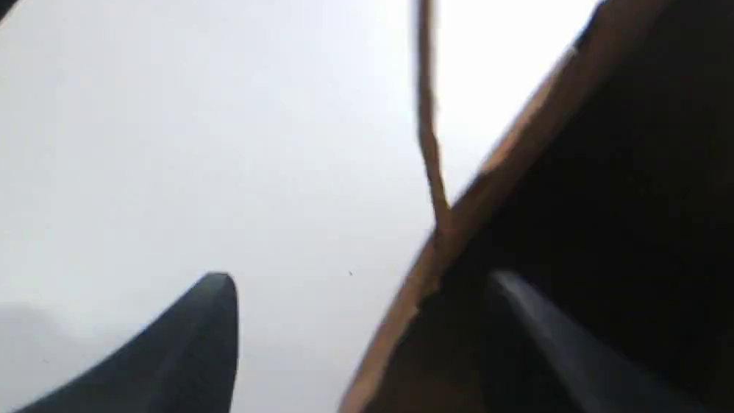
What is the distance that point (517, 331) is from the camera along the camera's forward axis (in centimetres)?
10.1

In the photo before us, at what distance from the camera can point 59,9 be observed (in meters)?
0.458

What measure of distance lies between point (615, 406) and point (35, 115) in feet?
1.472

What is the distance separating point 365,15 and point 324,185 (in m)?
0.126

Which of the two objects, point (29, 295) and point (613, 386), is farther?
point (29, 295)

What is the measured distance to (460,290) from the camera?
15.25 inches

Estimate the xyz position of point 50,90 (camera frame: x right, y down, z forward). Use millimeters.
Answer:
(-215, -79, 444)

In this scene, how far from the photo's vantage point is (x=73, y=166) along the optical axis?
16.99 inches

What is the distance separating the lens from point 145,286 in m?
0.413

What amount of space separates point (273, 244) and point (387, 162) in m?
0.090

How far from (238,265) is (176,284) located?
0.040 metres

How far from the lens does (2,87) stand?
445 mm

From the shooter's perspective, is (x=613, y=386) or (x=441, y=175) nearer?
(x=613, y=386)

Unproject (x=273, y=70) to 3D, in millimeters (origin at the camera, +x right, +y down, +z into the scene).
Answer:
(-64, -93, 446)

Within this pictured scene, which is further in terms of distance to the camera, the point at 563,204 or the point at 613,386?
the point at 563,204

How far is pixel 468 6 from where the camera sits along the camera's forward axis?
455mm

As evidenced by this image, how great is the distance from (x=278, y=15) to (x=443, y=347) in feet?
0.816

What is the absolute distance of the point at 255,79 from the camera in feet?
1.458

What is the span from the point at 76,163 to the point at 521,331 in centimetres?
39.8

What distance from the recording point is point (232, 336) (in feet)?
0.383

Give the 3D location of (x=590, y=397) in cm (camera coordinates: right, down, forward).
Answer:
(2.5, 2.2, 7.8)
